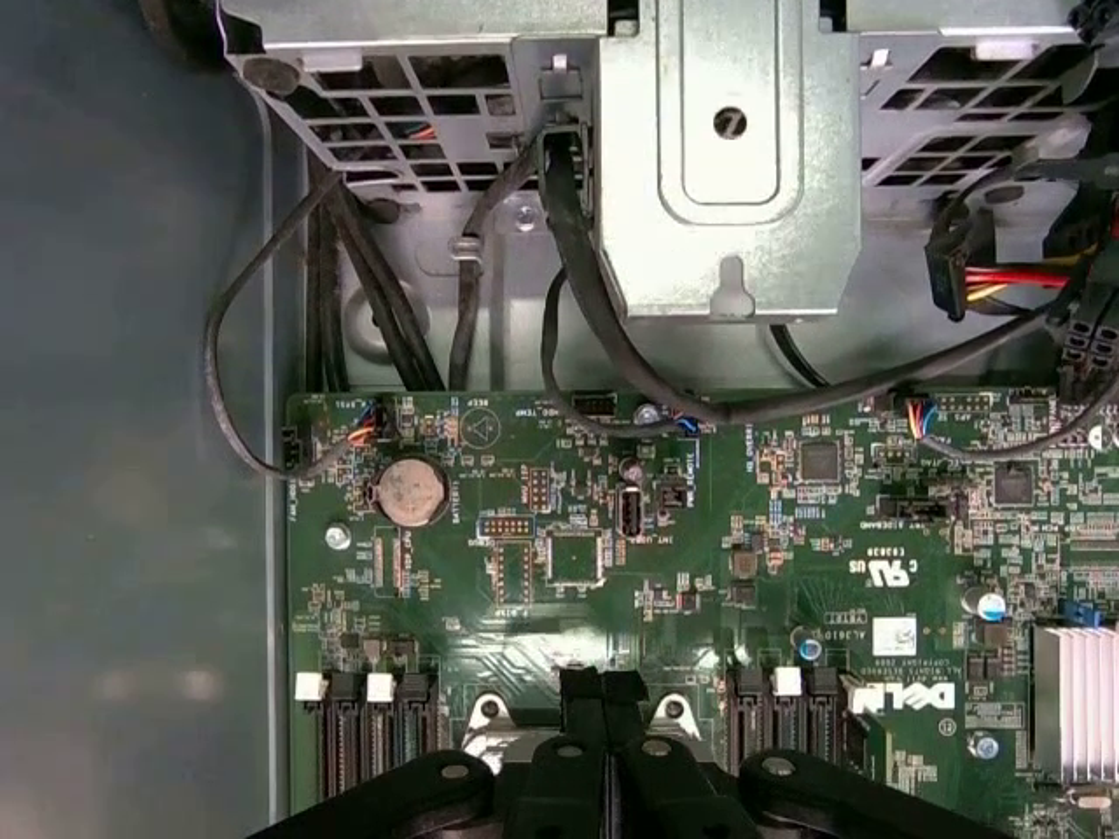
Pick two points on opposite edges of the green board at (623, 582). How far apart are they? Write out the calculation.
Actual size: about 22.6 cm
Endpoints: (290, 546), (1032, 628)
Size in the image = sqrt((1032 - 290)^2 + (628 - 546)^2) = 747 px
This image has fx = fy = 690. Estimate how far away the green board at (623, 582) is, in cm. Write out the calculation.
Depth = focal length * actual size / size in the image = 690 * 22.6 / 747 = 20.9 cm
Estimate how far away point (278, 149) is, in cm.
20.7
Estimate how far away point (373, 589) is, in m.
0.211
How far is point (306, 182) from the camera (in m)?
0.216
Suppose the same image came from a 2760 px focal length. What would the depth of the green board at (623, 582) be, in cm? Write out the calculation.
Depth = focal length * actual size / size in the image = 2760 * 22.6 / 747 = 83.5 cm
